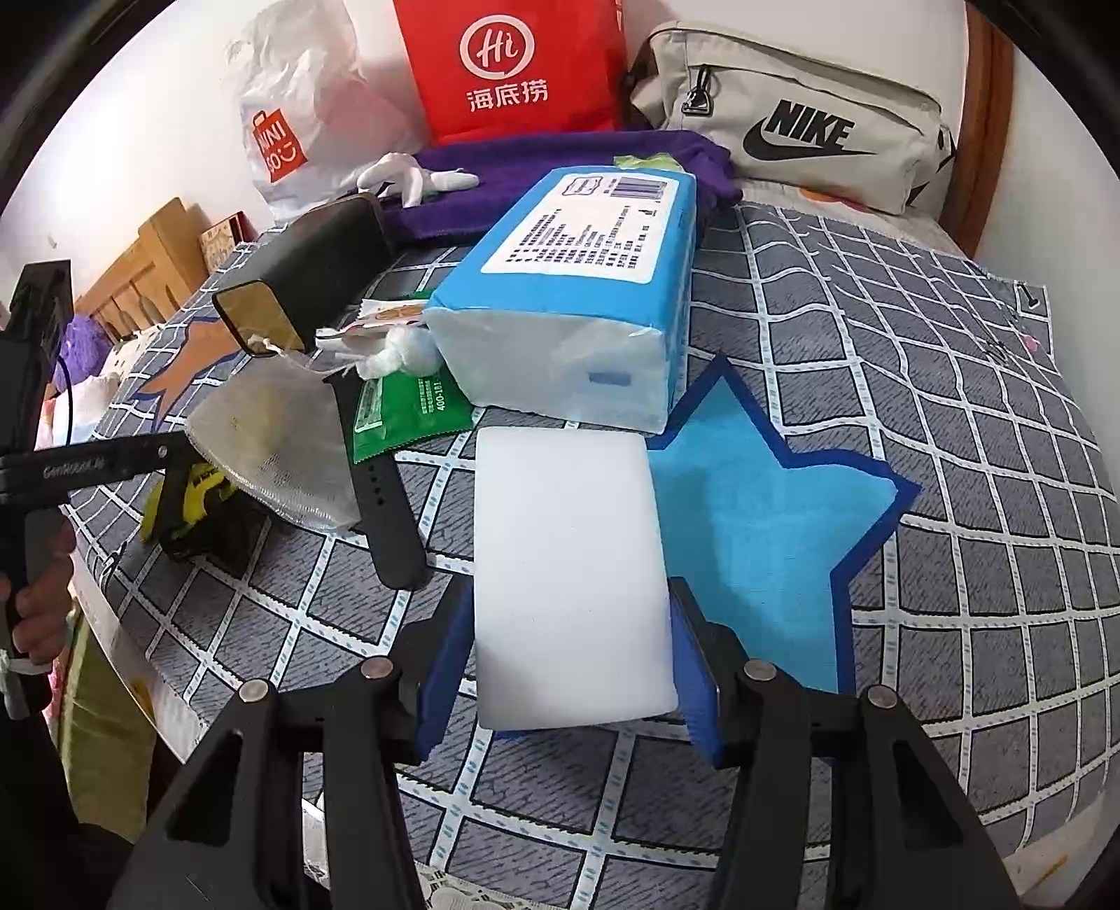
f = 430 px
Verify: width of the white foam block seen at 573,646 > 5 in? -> No
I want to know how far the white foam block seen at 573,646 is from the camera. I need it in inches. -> 3.8 in
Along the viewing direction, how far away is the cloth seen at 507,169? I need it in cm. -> 37.2 cm
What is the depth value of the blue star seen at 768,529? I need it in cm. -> 13.6 cm
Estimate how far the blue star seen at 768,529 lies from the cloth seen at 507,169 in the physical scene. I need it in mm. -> 440 mm
